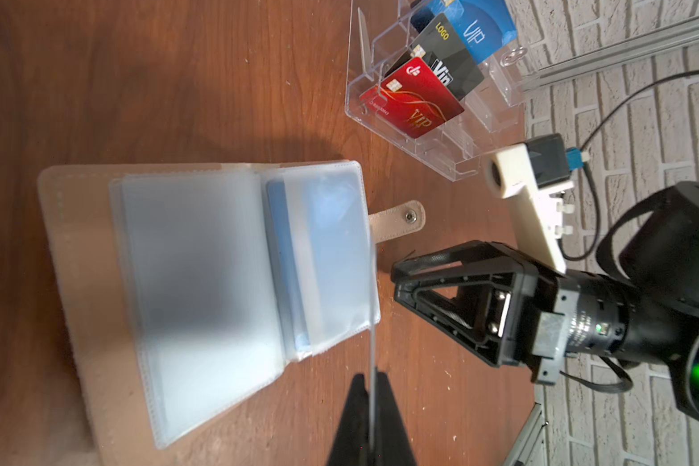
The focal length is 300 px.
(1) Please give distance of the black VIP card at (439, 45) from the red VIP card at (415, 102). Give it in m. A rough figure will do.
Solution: 0.04 meters.
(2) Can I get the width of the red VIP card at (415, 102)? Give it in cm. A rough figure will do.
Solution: 5 centimeters.
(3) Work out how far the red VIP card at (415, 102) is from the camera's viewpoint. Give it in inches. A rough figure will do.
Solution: 10 inches.
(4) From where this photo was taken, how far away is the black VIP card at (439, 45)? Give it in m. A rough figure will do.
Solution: 0.23 meters.
